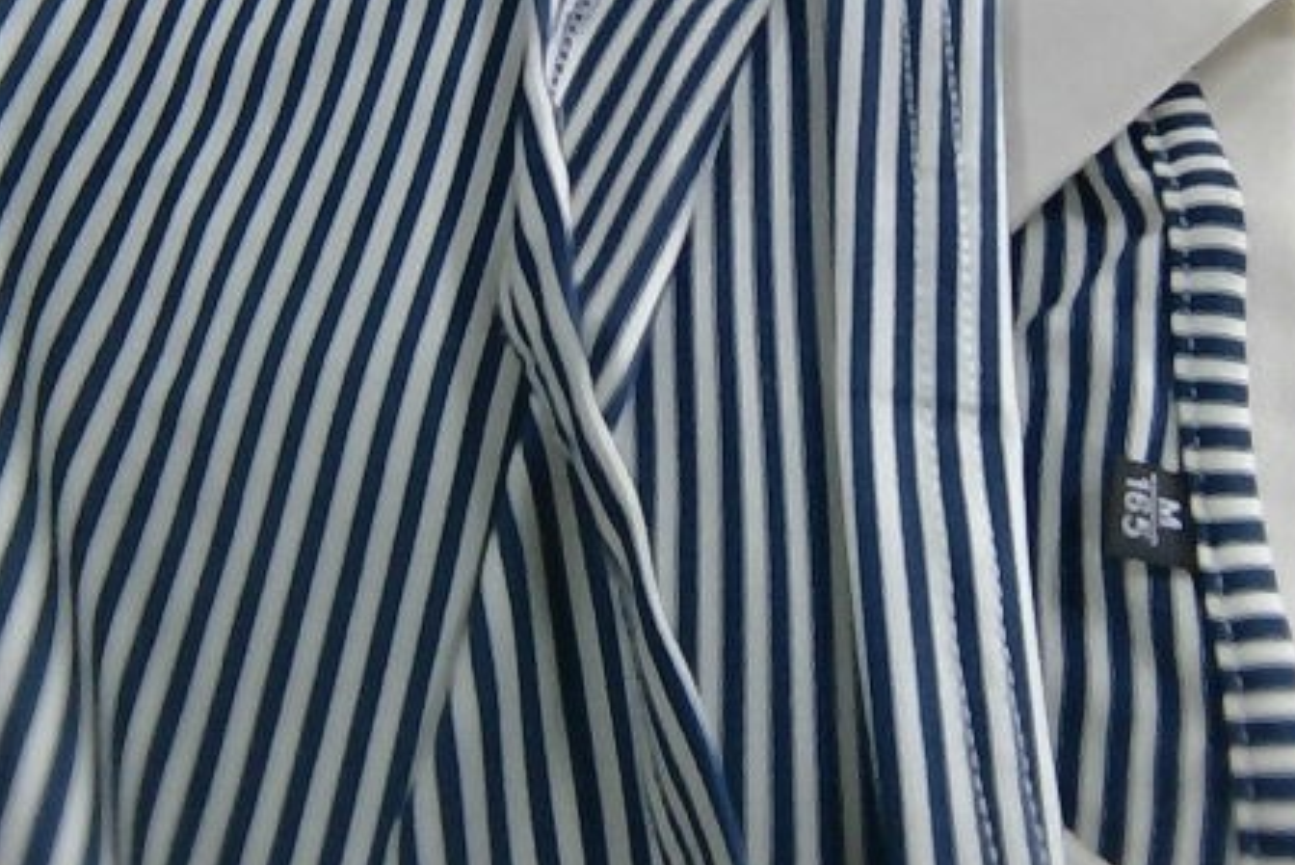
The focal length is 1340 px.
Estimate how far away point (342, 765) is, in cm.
17.3
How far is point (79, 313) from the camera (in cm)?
19.5
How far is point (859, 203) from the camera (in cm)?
19.8
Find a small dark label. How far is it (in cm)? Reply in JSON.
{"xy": [1149, 527], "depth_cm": 18.6}
